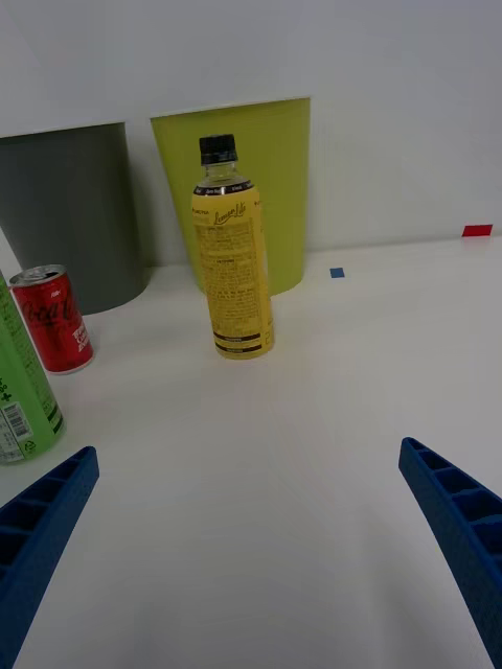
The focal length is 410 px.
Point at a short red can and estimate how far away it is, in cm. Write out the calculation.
Position in the image: (54, 319)
Opposite edges: (33, 268), (74, 370)
Size in the image = sqrt((74 - 33)^2 + (370 - 268)^2) = 110 px
True size ≈ 11.1 cm
Depth = focal length * true size / size in the image = 410 * 11.1 / 110 = 41.4 cm
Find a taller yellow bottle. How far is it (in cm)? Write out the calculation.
Position in the image: (233, 262)
Opposite edges: (219, 148), (243, 358)
Size in the image = sqrt((243 - 219)^2 + (358 - 148)^2) = 211 px
True size ≈ 19.5 cm
Depth = focal length * true size / size in the image = 410 * 19.5 / 211 = 37.9 cm
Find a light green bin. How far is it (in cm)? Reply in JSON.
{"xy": [268, 166], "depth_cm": 45.8}
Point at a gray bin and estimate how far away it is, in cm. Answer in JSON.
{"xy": [68, 215], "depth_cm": 48.7}
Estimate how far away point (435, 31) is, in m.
0.53
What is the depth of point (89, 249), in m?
0.52
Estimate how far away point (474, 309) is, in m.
0.46
